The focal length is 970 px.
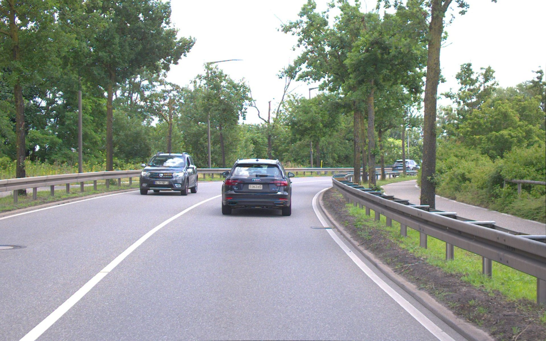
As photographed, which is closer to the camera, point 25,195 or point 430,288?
point 430,288

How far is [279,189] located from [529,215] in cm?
589

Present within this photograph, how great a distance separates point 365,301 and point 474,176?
21.5m

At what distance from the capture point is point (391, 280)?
12.4 meters

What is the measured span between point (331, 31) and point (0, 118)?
25441 mm

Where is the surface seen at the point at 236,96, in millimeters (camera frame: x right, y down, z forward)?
(-2316, -4657, 64470)

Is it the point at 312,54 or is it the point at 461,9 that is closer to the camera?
the point at 461,9

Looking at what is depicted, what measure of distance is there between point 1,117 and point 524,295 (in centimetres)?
5168

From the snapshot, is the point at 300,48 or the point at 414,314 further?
the point at 300,48

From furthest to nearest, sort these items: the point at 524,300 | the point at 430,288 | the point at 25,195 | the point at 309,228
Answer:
1. the point at 25,195
2. the point at 309,228
3. the point at 430,288
4. the point at 524,300

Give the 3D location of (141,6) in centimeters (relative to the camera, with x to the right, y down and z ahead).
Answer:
(-550, -677, 4141)

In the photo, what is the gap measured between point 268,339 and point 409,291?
3497 millimetres

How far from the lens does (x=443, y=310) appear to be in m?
9.64

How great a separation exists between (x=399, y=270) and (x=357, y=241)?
4539 mm

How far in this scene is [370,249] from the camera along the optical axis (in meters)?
16.0

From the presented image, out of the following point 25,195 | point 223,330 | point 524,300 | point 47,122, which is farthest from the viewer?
point 47,122

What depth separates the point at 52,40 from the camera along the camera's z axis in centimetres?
3008

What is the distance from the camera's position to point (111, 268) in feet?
43.1

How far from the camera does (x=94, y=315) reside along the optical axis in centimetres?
934

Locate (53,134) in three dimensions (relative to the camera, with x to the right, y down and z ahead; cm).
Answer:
(-1477, -217, 6622)

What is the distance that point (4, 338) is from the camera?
26.8ft

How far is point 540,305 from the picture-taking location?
937cm

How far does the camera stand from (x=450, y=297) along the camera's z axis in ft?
32.7
